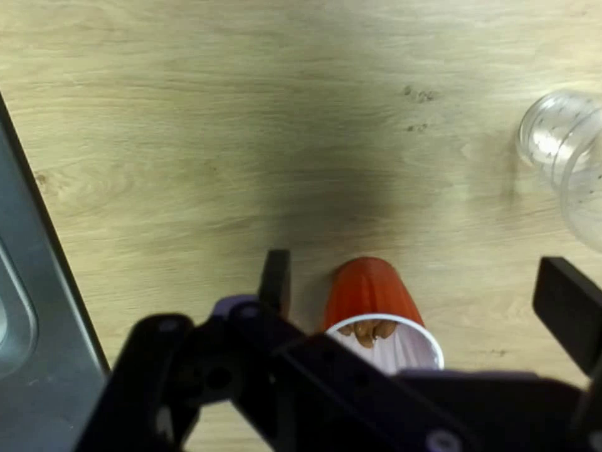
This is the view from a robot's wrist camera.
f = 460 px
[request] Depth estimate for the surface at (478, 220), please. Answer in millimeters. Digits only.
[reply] 407
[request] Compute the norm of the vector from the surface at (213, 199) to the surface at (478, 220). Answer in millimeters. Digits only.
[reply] 239
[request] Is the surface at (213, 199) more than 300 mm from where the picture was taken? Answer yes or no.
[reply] yes
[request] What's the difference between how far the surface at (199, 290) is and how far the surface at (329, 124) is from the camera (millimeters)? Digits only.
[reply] 84
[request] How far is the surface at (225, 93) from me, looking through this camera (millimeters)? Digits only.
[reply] 375
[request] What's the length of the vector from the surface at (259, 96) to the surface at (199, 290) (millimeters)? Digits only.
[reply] 203
